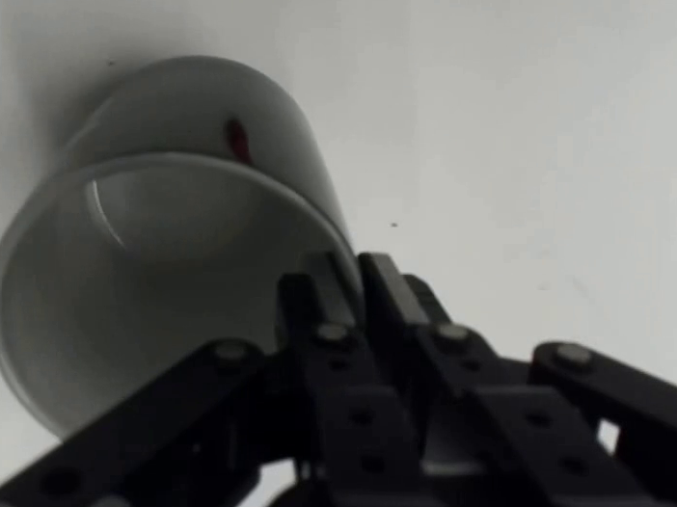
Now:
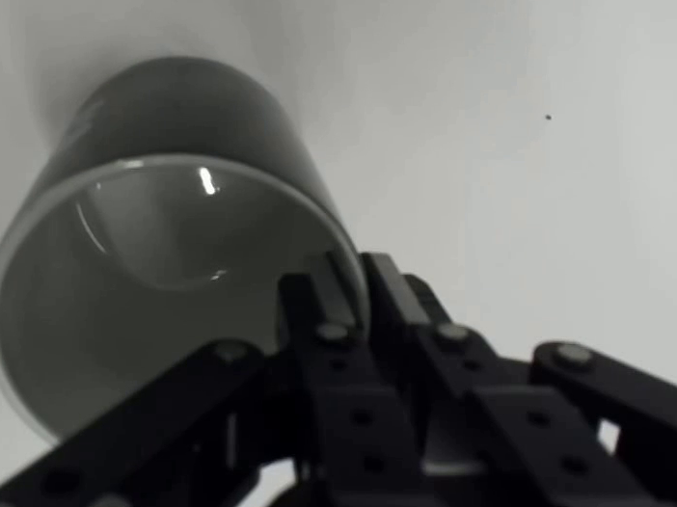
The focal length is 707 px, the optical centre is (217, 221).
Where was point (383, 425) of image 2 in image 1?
on the gripper
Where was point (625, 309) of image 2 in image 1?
hidden
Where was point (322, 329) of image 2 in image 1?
on the gripper
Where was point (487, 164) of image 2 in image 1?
hidden
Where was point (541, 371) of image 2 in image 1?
on the gripper
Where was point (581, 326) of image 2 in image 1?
hidden
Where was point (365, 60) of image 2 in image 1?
hidden
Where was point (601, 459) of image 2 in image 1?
on the gripper
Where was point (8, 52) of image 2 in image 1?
out of view
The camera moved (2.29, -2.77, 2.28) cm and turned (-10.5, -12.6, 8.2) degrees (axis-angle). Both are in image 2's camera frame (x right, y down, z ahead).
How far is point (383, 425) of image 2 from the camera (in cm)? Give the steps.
Match in image 1: it moves with the camera, so can't triangulate
Estimated depth ≈ 9.7 cm
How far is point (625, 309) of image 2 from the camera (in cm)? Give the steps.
Match in image 1: hidden, so can't triangulate
Estimated depth ≈ 26.9 cm
